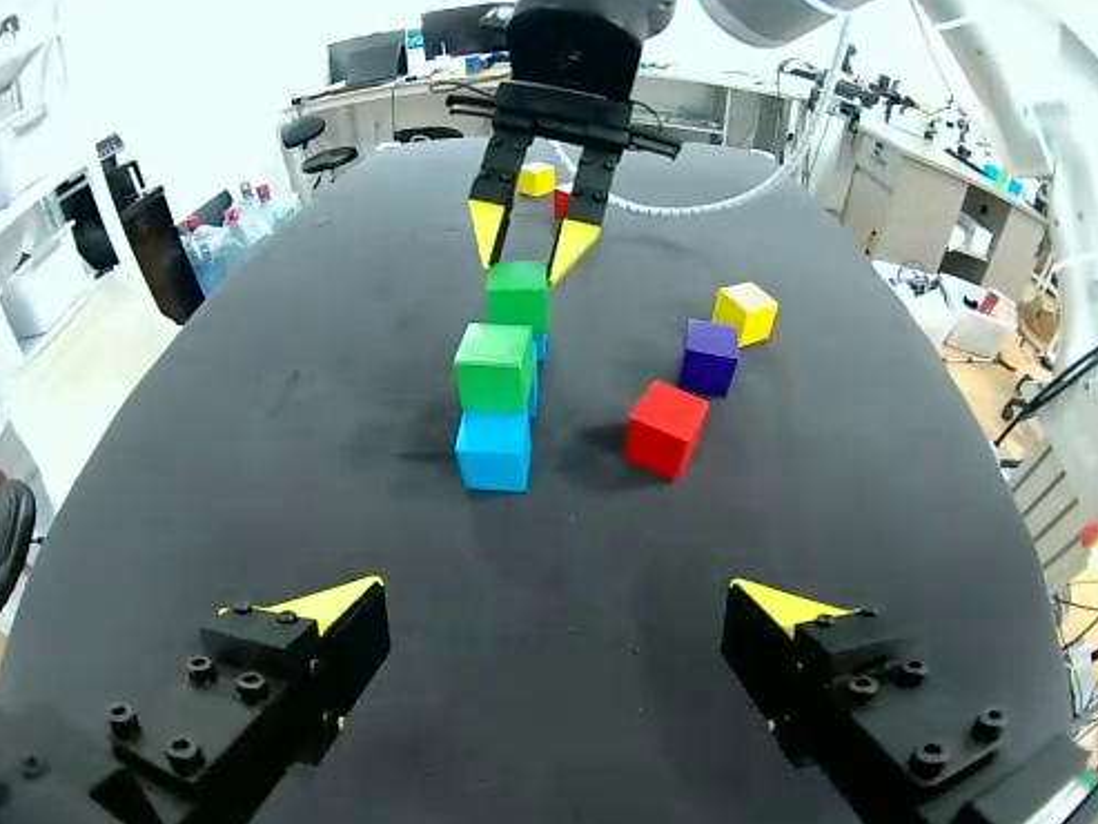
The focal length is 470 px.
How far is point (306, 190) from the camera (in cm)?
238.9
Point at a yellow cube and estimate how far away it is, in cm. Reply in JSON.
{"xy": [742, 306], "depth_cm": 27.8}
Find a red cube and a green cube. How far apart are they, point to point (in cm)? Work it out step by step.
Red cube: at (669, 417), depth: about 21.4 cm
Green cube: at (495, 361), depth: about 19.7 cm
Gap in the image plane: about 8.2 cm
Depth gap = 21.4 - 19.7 = 1.7 cm
Straight-line distance = sqrt(gap in the image plane^2 + depth gap^2) = sqrt(8.2^2 + 1.7^2) = 8.4 cm
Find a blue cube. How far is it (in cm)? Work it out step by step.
Pixel: (495, 439)
Edges: (493, 413), (493, 491)
Size in pixels = 491 - 413 = 78 px
Physical size: about 3.7 cm
Depth = focal length * physical size / size in pixels = 470 * 3.7 / 78 = 22.3 cm
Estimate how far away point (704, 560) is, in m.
0.195
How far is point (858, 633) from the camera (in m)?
0.062
